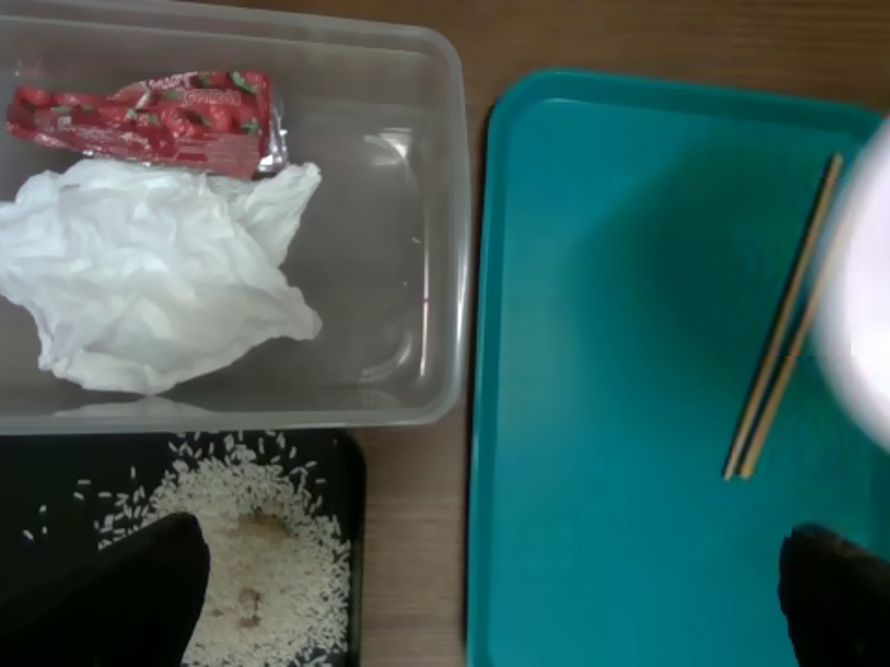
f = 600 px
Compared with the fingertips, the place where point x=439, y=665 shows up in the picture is lower.
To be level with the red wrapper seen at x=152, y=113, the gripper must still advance 26.2 centimeters.
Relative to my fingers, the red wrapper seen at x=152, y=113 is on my left.
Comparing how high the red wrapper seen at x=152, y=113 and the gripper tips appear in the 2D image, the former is higher.
